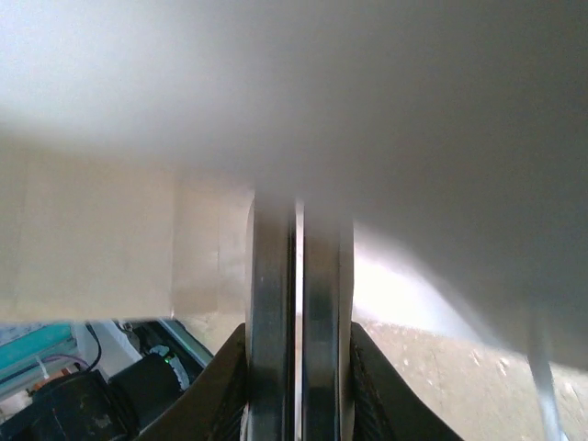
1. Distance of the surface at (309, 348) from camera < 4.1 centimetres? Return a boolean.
False
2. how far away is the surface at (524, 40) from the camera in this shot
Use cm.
13.2 centimetres.
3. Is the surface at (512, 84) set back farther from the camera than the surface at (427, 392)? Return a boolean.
False
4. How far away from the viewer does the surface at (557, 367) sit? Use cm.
15.7 centimetres.
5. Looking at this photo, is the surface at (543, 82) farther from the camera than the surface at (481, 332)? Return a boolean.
False
